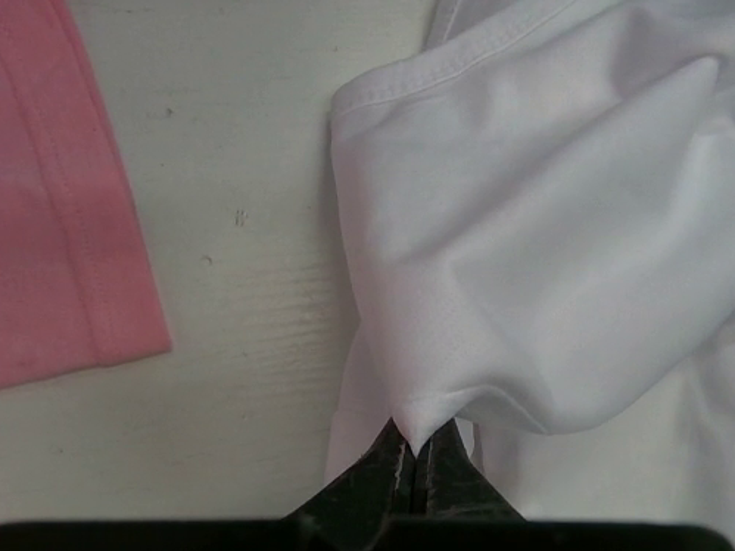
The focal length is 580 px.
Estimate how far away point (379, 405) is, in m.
0.202
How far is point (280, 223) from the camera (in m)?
0.214
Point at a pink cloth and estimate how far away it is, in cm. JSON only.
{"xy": [53, 208], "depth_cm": 19.2}
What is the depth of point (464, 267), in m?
0.140
